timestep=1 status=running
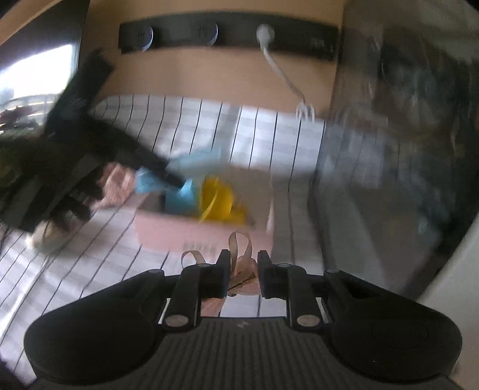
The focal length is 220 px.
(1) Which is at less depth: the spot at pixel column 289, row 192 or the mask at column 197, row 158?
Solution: Looking at the spot at pixel column 289, row 192 and the mask at column 197, row 158, what sits nearer the lens is the mask at column 197, row 158.
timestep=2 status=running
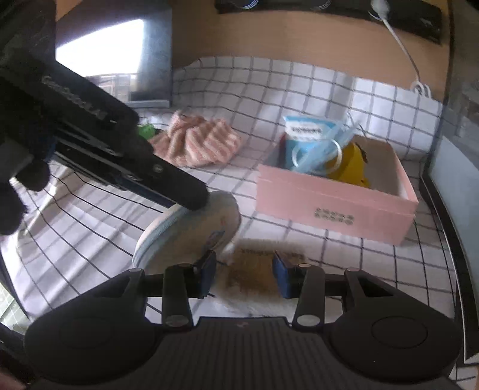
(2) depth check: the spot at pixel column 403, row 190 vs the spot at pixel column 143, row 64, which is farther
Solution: In terms of distance to the camera, between the spot at pixel column 403, row 190 and the spot at pixel column 143, row 64 the larger belongs to the spot at pixel column 143, row 64.
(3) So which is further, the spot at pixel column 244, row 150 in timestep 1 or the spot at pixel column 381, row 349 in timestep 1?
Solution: Of the spot at pixel column 244, row 150 in timestep 1 and the spot at pixel column 381, row 349 in timestep 1, the more distant from the viewpoint is the spot at pixel column 244, row 150 in timestep 1.
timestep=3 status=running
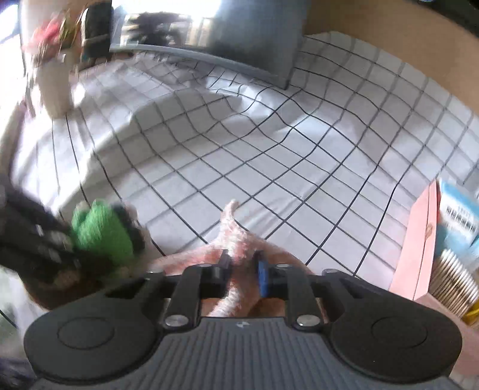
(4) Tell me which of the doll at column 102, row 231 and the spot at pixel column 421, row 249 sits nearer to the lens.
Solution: Looking at the doll at column 102, row 231 and the spot at pixel column 421, row 249, the camera sits closer to the doll at column 102, row 231.
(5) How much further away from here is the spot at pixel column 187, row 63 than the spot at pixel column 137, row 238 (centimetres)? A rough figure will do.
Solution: From the camera, the spot at pixel column 187, row 63 is more distant than the spot at pixel column 137, row 238 by 28 cm.
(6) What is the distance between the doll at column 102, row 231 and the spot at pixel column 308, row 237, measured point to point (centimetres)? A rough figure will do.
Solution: The segment joining the doll at column 102, row 231 and the spot at pixel column 308, row 237 has a length of 20 cm.
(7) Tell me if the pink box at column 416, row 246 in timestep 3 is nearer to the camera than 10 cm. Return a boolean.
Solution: False
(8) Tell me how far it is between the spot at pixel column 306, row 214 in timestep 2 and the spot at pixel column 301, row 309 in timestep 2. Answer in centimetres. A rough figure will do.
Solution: Taking depth into account, the spot at pixel column 306, row 214 in timestep 2 and the spot at pixel column 301, row 309 in timestep 2 are 21 cm apart.
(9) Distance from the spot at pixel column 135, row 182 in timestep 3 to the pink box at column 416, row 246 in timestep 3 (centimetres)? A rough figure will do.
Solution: Measured point to point, the pink box at column 416, row 246 in timestep 3 and the spot at pixel column 135, row 182 in timestep 3 are 35 cm apart.
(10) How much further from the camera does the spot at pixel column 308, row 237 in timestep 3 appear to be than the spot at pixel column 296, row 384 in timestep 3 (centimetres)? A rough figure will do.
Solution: Along the optical axis, the spot at pixel column 308, row 237 in timestep 3 is offset behind the spot at pixel column 296, row 384 in timestep 3 by 20 cm.
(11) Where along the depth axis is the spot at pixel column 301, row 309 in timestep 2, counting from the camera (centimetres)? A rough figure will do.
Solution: The scene depth at the spot at pixel column 301, row 309 in timestep 2 is 6 cm.
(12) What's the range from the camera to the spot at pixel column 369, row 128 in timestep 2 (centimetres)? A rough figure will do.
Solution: The distance between the camera and the spot at pixel column 369, row 128 in timestep 2 comes out to 37 cm.
